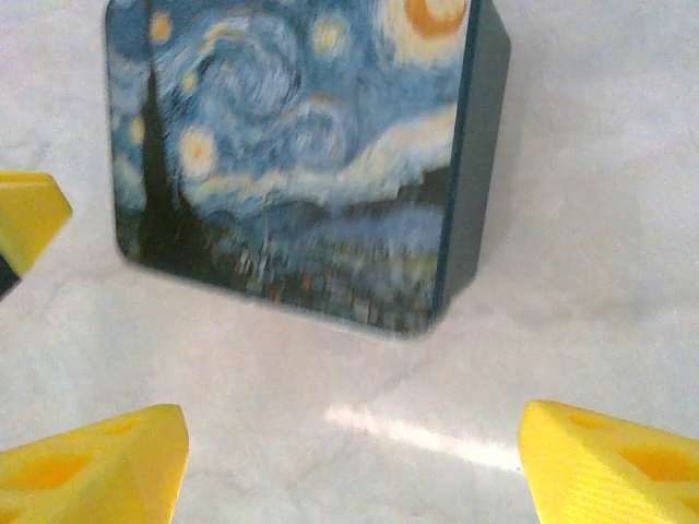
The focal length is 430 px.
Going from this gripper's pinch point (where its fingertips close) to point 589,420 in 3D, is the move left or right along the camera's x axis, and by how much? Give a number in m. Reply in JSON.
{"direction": "right", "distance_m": 0.044}

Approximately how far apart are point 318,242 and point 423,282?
43 millimetres

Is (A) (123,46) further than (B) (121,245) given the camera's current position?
No

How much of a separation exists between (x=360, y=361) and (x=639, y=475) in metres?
0.197

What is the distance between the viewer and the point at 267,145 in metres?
0.165

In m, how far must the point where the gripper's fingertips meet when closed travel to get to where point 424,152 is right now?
0.087

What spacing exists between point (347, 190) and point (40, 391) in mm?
466

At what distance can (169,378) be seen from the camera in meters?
0.341

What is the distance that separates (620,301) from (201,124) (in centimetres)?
19.5

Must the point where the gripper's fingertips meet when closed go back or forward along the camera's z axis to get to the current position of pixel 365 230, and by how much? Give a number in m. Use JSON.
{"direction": "forward", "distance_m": 0.060}

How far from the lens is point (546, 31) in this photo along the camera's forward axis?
0.179 metres

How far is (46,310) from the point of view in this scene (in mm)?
412

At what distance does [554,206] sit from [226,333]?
0.725ft

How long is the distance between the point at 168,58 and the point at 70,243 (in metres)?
0.262

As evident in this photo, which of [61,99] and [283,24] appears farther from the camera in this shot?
[61,99]

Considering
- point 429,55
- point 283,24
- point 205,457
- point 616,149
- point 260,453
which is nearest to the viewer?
point 429,55

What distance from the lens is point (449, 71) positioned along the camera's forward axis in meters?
0.129

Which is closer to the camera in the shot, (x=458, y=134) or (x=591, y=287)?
(x=458, y=134)

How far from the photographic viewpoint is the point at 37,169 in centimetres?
37.5

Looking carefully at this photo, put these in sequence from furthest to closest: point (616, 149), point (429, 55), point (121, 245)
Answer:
point (121, 245)
point (616, 149)
point (429, 55)

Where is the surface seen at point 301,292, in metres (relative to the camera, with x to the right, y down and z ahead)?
(-0.017, 0.011, 0.170)

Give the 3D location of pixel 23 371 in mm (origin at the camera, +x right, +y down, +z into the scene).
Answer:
(-346, 117, 458)

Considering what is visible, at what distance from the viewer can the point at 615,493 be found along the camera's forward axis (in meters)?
0.061

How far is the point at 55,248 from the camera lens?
385 mm

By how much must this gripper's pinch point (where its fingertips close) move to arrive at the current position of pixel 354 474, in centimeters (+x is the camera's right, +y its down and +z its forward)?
(0.5, 9.9, 17.8)

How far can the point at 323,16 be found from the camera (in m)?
0.144

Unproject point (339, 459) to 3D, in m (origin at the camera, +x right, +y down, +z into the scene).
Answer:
(-0.003, 0.126, 0.274)
